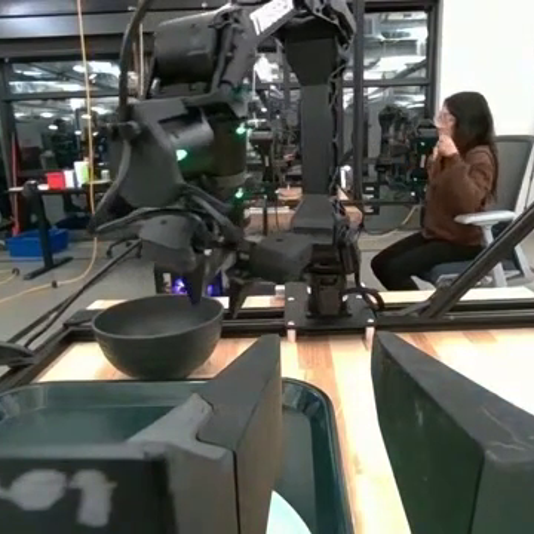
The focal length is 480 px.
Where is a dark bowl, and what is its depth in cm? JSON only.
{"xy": [134, 324], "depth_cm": 61.7}
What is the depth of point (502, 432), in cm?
6.3
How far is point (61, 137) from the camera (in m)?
4.55
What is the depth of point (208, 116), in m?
0.39
